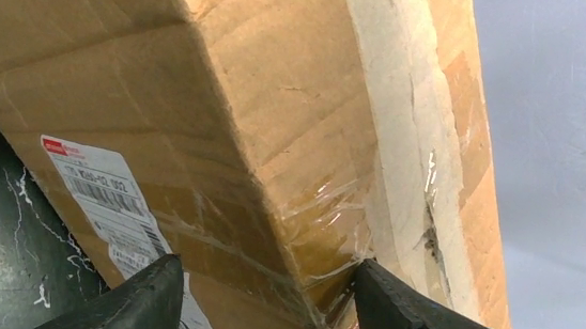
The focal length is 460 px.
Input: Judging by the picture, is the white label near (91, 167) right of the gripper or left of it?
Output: left
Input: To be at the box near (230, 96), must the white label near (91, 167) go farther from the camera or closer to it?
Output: closer
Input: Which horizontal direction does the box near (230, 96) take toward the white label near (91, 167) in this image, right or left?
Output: left
